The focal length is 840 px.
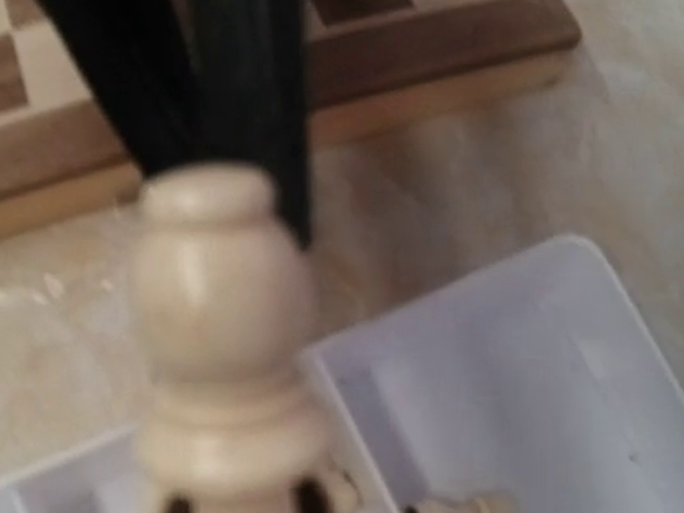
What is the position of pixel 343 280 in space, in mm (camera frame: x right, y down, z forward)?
(0, 7, 251)

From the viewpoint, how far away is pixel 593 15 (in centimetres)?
30.6

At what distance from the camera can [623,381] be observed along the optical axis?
0.230 m

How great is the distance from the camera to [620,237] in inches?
10.55

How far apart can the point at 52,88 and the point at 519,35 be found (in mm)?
145

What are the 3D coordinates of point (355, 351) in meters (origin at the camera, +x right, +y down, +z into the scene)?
(0.003, 0.025, 0.218)

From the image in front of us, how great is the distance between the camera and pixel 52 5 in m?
0.136

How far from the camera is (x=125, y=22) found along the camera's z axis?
0.131 m

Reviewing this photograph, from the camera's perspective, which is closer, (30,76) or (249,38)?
(249,38)

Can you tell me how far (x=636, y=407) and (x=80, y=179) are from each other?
0.169 metres

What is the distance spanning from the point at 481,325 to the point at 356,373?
0.133ft

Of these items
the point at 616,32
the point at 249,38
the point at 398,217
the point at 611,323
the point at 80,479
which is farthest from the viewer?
the point at 616,32

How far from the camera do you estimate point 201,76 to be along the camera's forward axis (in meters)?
0.102

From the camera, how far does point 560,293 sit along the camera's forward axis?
0.246 m

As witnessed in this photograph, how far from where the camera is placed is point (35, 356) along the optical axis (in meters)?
0.230

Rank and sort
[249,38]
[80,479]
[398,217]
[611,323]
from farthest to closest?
[398,217]
[611,323]
[80,479]
[249,38]

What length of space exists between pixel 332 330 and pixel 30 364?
0.087m

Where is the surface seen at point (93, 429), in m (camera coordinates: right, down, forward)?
(-0.068, 0.048, 0.224)

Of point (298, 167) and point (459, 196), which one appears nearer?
point (298, 167)

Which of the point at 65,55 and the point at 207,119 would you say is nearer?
the point at 207,119

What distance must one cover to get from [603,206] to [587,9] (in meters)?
0.084

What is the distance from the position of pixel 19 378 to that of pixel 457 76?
159mm

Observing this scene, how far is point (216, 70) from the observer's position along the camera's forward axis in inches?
3.94
